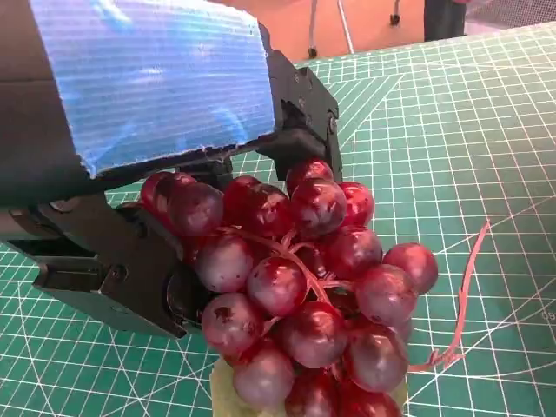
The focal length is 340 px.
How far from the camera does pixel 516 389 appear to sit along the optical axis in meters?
0.11

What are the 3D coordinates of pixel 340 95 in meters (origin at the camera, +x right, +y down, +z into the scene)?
(0.045, -0.082, 0.243)

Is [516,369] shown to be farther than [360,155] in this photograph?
No

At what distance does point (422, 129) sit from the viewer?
0.663ft

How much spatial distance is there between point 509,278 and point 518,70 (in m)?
0.15

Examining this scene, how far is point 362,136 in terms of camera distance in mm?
211

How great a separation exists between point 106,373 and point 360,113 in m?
0.20

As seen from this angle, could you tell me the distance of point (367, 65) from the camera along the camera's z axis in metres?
0.26

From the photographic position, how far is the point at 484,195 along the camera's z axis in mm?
162

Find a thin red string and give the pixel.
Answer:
(466, 294)

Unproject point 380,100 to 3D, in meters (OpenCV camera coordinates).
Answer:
(0.070, -0.075, 0.230)

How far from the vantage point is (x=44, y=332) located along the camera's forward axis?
0.17 meters

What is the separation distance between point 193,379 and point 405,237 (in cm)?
11.2

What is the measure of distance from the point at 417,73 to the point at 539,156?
10.3cm

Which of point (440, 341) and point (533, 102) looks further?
point (533, 102)

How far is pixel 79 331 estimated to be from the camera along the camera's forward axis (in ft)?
0.56

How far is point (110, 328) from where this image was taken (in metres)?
0.17

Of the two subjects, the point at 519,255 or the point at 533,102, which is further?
the point at 533,102
